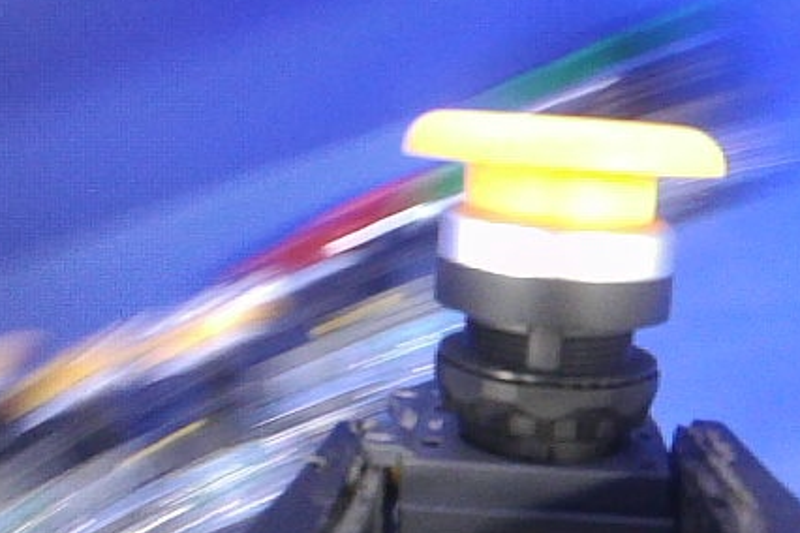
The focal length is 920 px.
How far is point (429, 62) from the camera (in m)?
0.366
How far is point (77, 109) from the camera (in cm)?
30.7
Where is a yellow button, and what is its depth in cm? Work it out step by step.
Position in the image: (560, 171)
Opposite edges: (559, 226), (567, 117)
Size in pixels = sqrt((567 - 559)^2 + (226 - 117)^2) = 109 px
Physical size ≈ 1.1 cm
Distance from the camera = focal length * physical size / size in pixels = 920 * 1.1 / 109 = 9.3 cm
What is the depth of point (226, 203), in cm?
38.8
